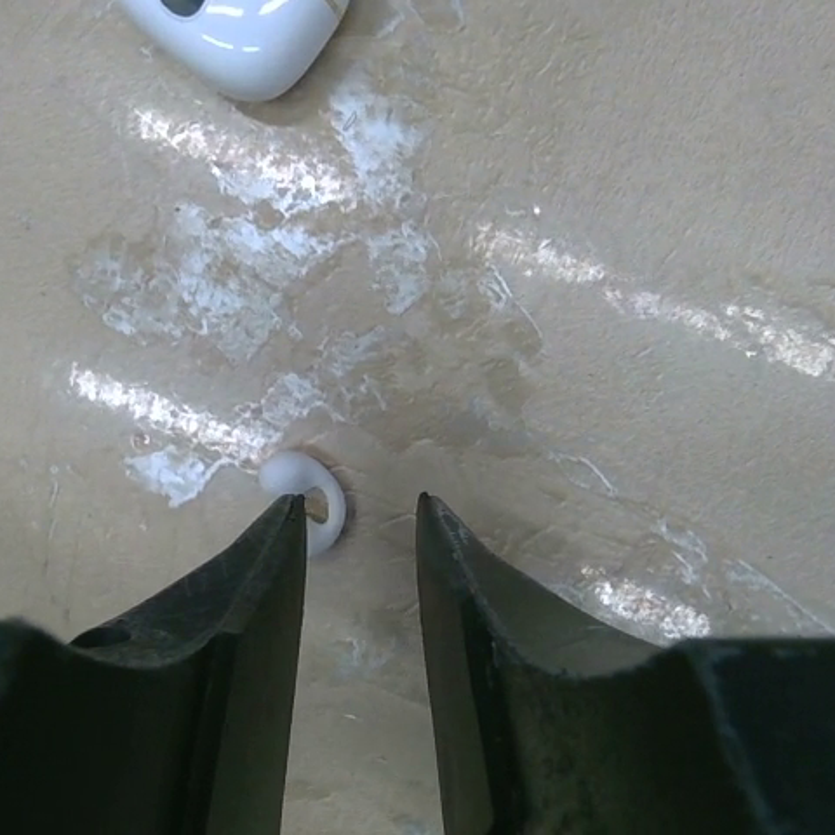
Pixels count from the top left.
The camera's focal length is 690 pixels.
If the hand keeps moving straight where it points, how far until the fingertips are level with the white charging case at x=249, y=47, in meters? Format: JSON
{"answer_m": 0.076}
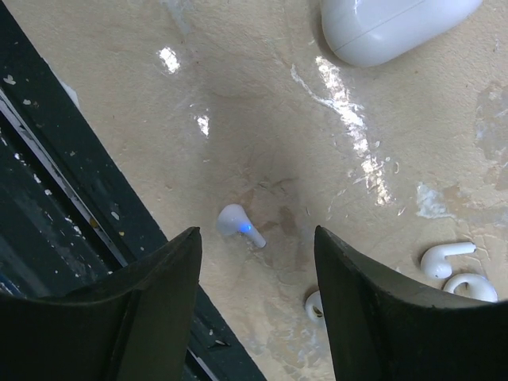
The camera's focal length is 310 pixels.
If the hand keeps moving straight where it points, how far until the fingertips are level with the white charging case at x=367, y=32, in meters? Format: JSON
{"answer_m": 0.045}
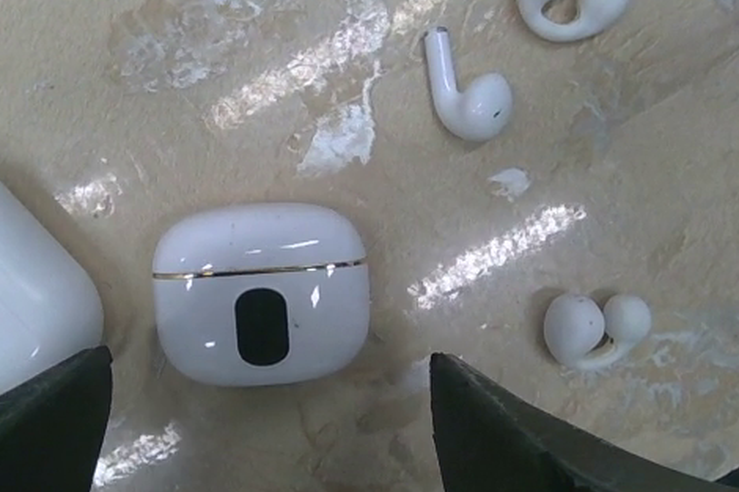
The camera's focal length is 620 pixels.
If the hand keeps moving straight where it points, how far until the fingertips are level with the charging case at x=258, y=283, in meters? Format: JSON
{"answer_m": 0.012}
